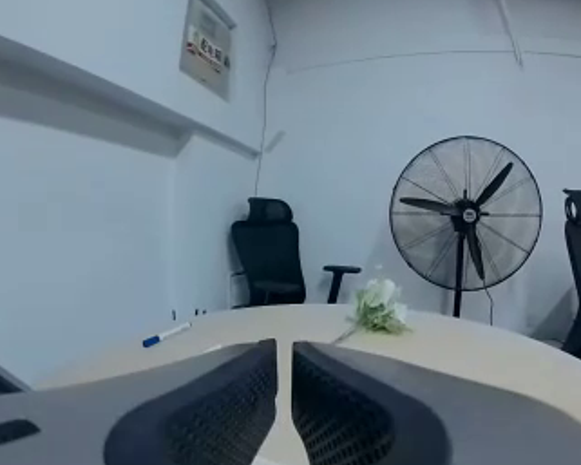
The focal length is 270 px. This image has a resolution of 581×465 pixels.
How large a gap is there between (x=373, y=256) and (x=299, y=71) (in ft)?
4.734

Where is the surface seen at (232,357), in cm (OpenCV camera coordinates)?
(-2.2, 4.8, 10.0)

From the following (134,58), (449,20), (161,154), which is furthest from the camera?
(449,20)

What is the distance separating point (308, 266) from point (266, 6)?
2.133 m

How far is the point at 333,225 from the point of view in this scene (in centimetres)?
182.4

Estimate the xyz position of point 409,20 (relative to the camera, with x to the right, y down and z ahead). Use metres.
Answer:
(0.880, -1.518, 1.544)

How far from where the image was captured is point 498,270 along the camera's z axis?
48.31 inches

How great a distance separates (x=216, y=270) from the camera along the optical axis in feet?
5.000

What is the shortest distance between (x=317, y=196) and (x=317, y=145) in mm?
357

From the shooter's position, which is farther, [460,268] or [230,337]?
[460,268]

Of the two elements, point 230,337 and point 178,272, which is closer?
point 230,337

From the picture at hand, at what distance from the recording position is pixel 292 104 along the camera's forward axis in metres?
1.861

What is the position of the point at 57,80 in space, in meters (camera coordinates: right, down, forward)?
(-0.790, -0.491, 0.660)

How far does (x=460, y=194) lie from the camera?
50.84 inches

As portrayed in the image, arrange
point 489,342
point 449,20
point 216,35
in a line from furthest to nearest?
point 449,20 > point 216,35 > point 489,342

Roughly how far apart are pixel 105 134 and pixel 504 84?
7.566ft

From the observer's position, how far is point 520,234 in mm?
1164

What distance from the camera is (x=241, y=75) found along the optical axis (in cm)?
153.5

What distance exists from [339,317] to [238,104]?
134.5 centimetres

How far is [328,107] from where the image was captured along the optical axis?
1.785 meters

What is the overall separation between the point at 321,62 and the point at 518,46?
146.2 centimetres

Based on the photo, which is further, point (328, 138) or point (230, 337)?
point (328, 138)

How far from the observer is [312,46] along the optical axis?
1779mm
